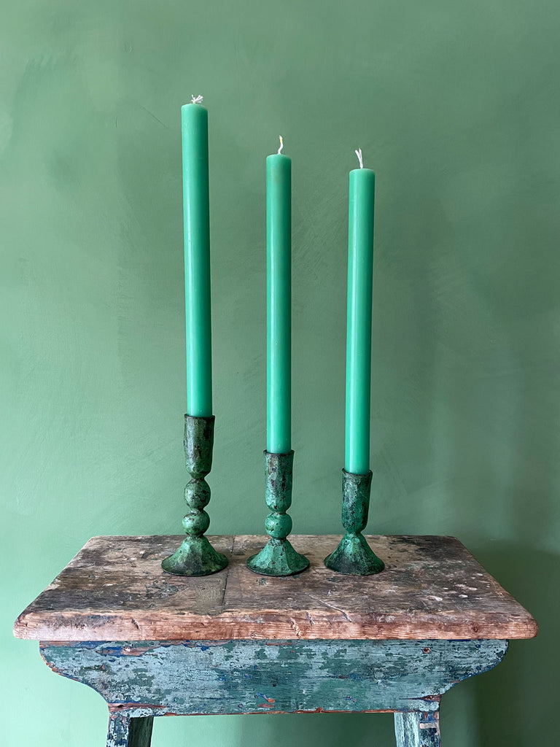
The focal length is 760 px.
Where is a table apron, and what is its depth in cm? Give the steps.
Position in the image: (272, 673)
Edge pixels: (59, 673), (503, 654)
Span in pixels = √((503 − 59)² + (673 − 654)²) = 444 px
Actual span ≈ 37.9 cm
Distance from the camera = focal length × actual span / span in pixels = 760 × 37.9 / 444 = 64.9 cm
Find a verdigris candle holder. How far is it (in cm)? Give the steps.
Position in the image: (197, 500)
Edge pixels: (194, 575), (200, 416)
Span in pixels = √((200 − 194)² + (575 − 416)²) = 159 px
Actual span ≈ 14.8 cm
Distance from the camera = focal length × actual span / span in pixels = 760 × 14.8 / 159 = 70.7 cm
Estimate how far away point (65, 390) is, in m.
0.86
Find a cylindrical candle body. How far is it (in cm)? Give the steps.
Position in the image: (197, 258)
Edge pixels: (192, 103), (199, 415)
Span in pixels = √((199 − 192)² + (415 − 103)²) = 312 px
Actual span ≈ 28.6 cm
Distance from the camera = focal length × actual span / span in pixels = 760 × 28.6 / 312 = 69.7 cm
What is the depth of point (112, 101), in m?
0.85
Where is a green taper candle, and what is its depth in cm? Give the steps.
Position in the image: (360, 320)
Edge pixels: (358, 473), (360, 150)
Span in pixels = √((360 − 358)² + (473 − 150)²) = 323 px
Actual span ≈ 30.2 cm
Distance from the camera = focal length × actual span / span in pixels = 760 × 30.2 / 323 = 71.1 cm
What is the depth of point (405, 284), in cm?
86.9
